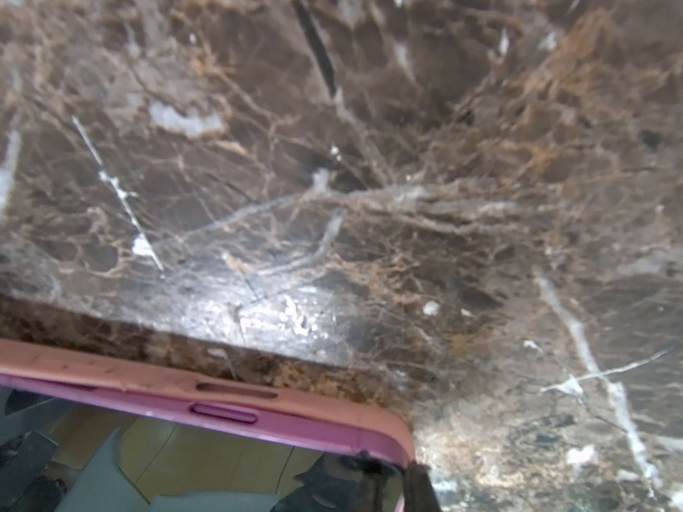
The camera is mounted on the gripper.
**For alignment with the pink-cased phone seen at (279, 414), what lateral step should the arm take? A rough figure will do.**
3 cm to the left

